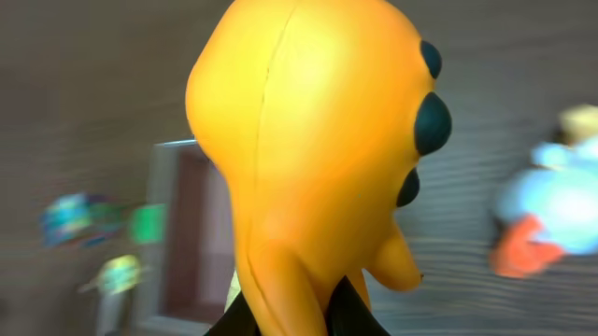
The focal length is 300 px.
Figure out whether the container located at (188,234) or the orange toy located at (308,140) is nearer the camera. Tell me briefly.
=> The orange toy, it seems.
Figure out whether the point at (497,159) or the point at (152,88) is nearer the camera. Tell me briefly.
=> The point at (497,159), it seems.
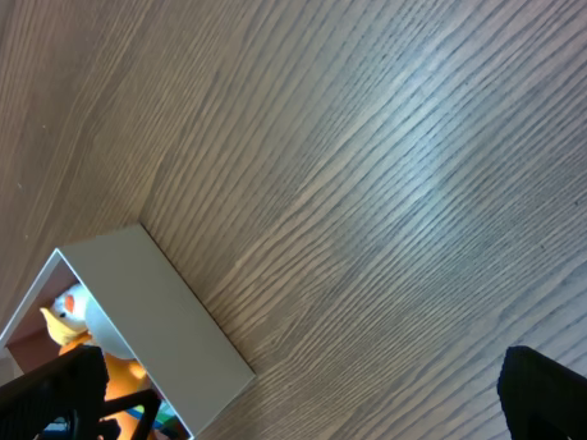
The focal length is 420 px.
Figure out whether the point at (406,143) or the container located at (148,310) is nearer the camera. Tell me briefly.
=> The point at (406,143), it seems.
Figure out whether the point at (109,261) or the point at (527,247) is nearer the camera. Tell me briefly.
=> The point at (527,247), it seems.
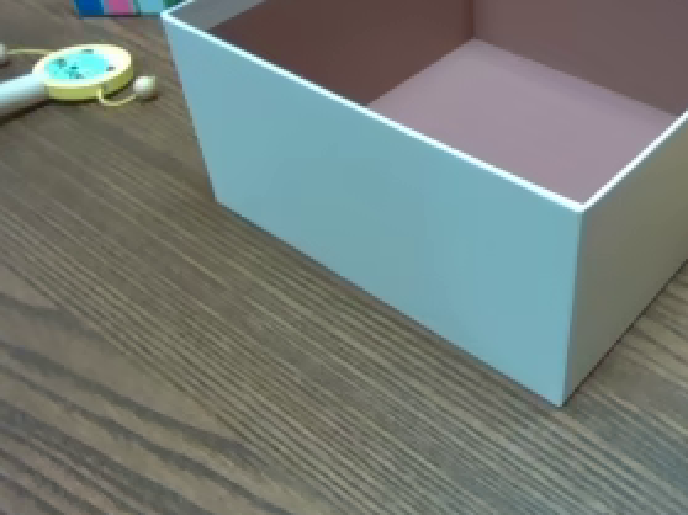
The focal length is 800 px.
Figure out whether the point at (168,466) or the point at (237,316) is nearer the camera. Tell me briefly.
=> The point at (168,466), it seems.
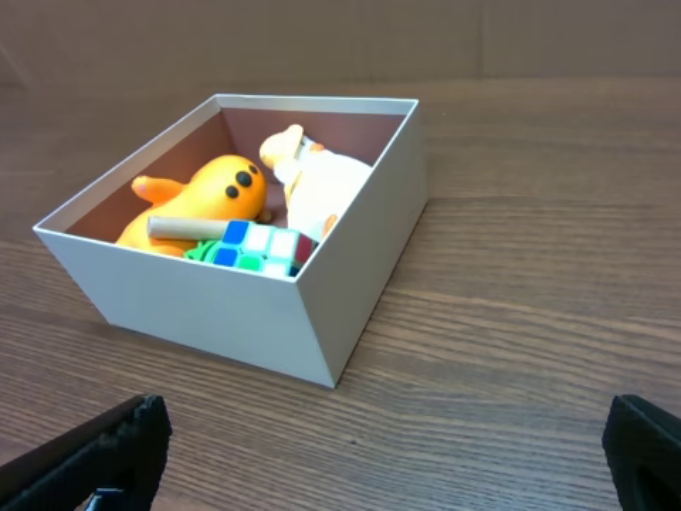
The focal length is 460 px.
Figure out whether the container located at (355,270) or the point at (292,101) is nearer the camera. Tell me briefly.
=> The container located at (355,270), it seems.
